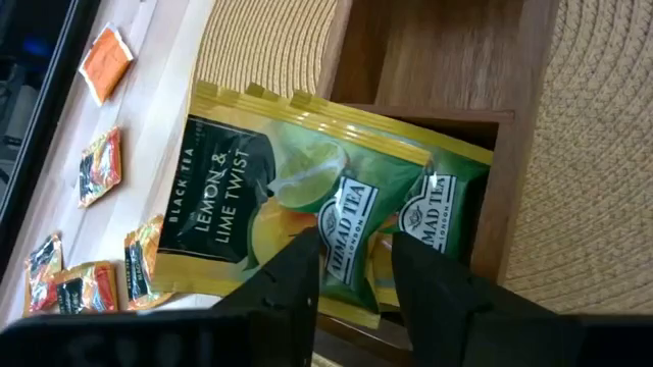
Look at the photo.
Q: right of the claw: the top sachet at (254,195)?
A: No.
Q: Up or down in my own frame, to aim at the top sachet at (254,195)?
A: up
